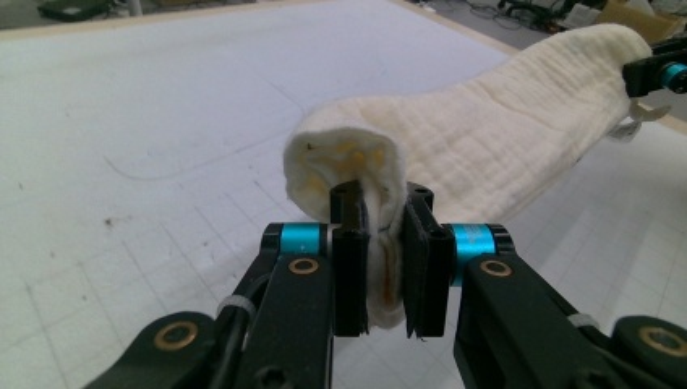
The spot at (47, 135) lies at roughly 224mm from the camera.
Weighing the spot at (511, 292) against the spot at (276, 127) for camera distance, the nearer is the spot at (511, 292).
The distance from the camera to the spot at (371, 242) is 93mm.
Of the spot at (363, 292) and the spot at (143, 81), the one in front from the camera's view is the spot at (363, 292).
